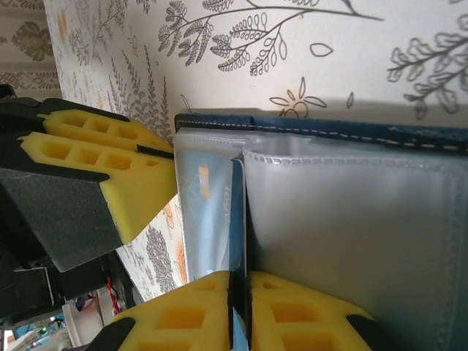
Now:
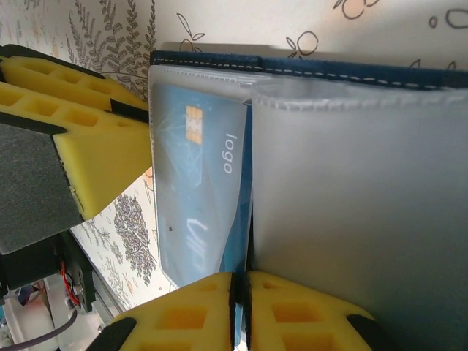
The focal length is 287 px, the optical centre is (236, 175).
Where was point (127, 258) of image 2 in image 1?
[157, 281]
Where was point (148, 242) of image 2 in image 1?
[171, 270]
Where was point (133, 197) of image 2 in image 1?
[159, 231]
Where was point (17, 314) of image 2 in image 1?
[75, 318]
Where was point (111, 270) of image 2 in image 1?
[146, 289]
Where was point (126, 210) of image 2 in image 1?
[154, 240]
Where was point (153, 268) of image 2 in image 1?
hidden
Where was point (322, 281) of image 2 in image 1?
on the gripper
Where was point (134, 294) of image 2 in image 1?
hidden
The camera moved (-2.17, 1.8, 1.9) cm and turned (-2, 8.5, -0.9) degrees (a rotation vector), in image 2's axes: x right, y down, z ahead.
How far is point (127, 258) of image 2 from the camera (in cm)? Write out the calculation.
Match in image 1: (157, 281)
Lens distortion: small
With the camera's turn undone = (157, 281) rotated by (2, -8.5, 0.9) degrees = (109, 274)
Shift in x = 109 - 127 = -18 px
Pixels from centre = 109 - 236 = -127 px
Depth = (focal length * move right - pixels from centre * move ahead) / shift = (287 * (-2.17) - (-127) * 1.9) / (-18) = (-622.79 - (-241.3)) / (-18) = -381.49 / (-18) = 21.2 cm
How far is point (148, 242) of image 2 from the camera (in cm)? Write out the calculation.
Match in image 1: (171, 270)
Lens distortion: small
With the camera's turn undone = (171, 270) rotated by (2, -8.5, 0.9) degrees = (124, 262)
Shift in x = 124 - 148 = -24 px
Pixels from centre = 124 - 236 = -112 px
Depth = (focal length * move right - pixels from centre * move ahead) / shift = (287 * (-2.17) - (-112) * 1.9) / (-24) = (-622.79 - (-212.8)) / (-24) = -409.99 / (-24) = 17.1 cm
